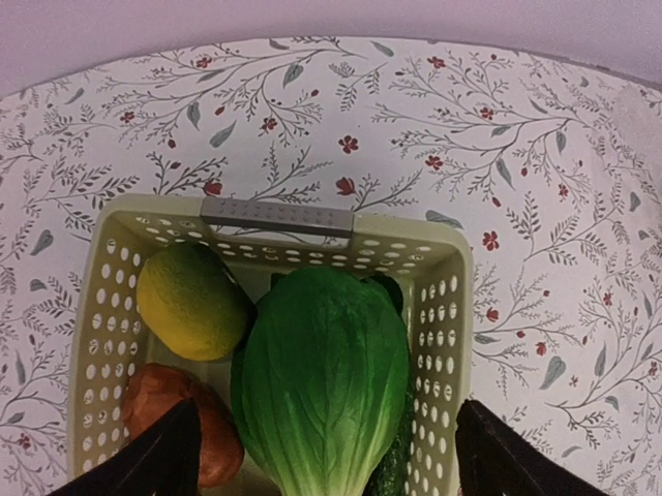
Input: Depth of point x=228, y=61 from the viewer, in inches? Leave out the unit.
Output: 12.2
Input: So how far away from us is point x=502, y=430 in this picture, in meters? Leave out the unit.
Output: 0.072
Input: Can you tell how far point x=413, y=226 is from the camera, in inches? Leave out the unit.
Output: 7.0
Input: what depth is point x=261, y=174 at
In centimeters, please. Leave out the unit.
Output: 27.5
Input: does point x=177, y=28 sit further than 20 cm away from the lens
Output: Yes.
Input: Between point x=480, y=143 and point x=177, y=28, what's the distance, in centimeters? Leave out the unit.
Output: 32.5
